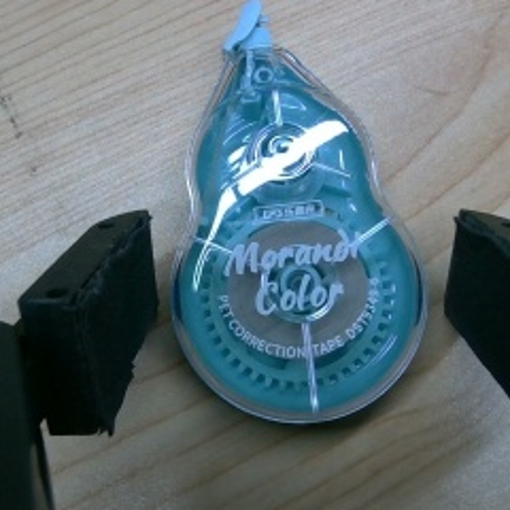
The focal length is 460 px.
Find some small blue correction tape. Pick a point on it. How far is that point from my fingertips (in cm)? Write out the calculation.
Where the fingertips would meet: pixel (292, 235), depth ≈ 10.8 cm
Small blue correction tape: pixel (298, 292), depth ≈ 9.0 cm
Forward = object depth - fingertip depth = 9.0 - 10.8 = -1.8 cm
Right of the fingertips ≈ 0.0 cm
Down from the fingertips ≈ 1.2 cm
Straight-line distance = sqrt(forward^2 + right^2 + down^2) = sqrt((-1.8)^2 + 0.0^2 + 1.2^2) = 2.2 cm
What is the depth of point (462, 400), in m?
0.10
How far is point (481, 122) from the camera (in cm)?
11.6
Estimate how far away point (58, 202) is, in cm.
10.8
